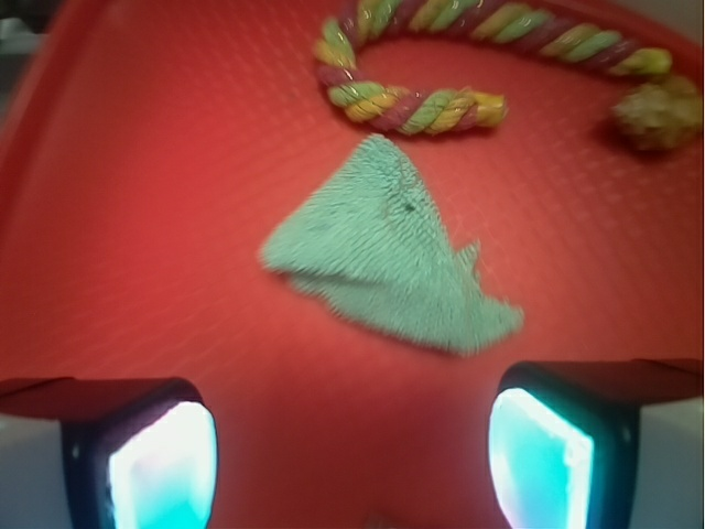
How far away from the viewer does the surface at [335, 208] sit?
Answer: Approximately 127 mm.
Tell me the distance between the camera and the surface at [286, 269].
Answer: Approximately 133 mm.
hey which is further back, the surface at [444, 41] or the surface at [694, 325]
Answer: The surface at [444, 41].
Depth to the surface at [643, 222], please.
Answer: Approximately 140 mm.
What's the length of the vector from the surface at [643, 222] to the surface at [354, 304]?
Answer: Approximately 124 mm.
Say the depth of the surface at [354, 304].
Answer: Approximately 132 mm.
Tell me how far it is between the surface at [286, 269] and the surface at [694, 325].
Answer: Approximately 165 mm.
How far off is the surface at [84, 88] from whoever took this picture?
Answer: Approximately 182 mm.
